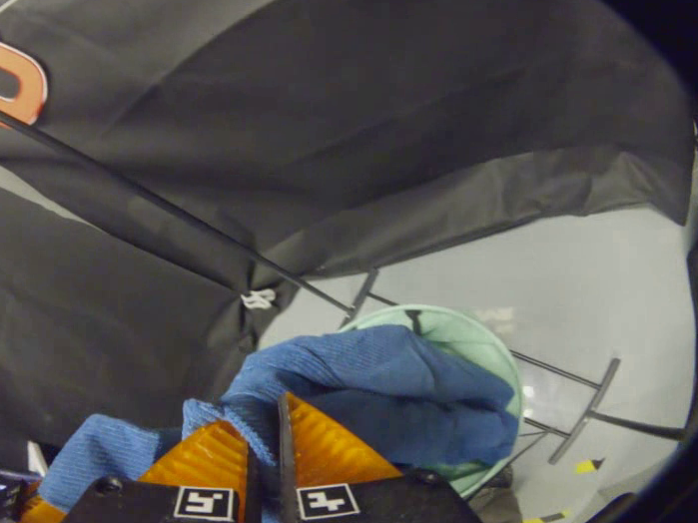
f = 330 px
As for the point at 203,211 and the point at 299,240, the farther away is the point at 299,240.
Relative to the camera, the point at 141,239 sits at a depth of 77.3 cm.
The vector from the point at 489,311 to the point at 141,239 has a length of 101.6 cm.
Measured from the camera, the point at 248,443 is 9.3 cm away.
Of the point at 489,311 and the point at 426,276, the one sitting further away is the point at 426,276.
The point at 252,303 and the point at 299,240 are 29.7 cm apart.
The distance between the camera and the point at 252,303 comes out to 102.7 cm.
